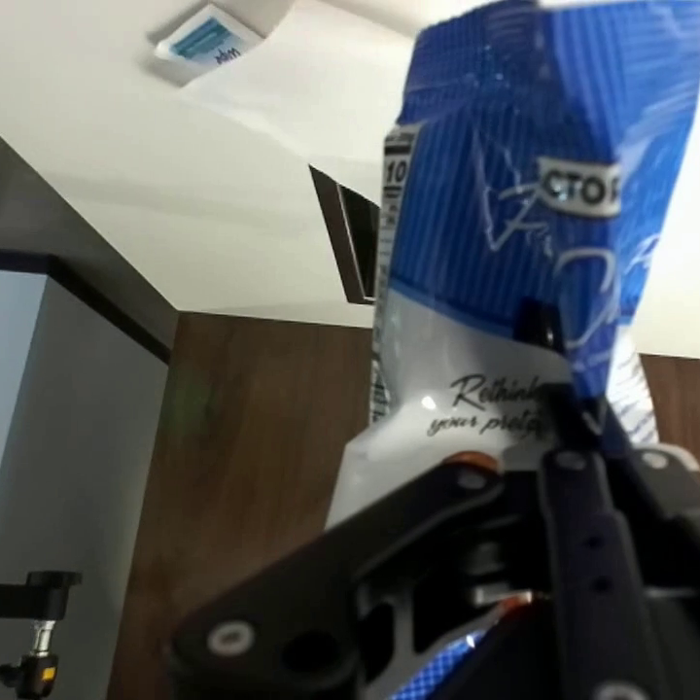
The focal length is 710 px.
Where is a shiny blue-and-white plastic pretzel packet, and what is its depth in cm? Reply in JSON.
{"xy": [536, 142], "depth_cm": 13.0}
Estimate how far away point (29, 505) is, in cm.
297.0
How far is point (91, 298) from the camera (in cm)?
338.6
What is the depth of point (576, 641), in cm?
7.5
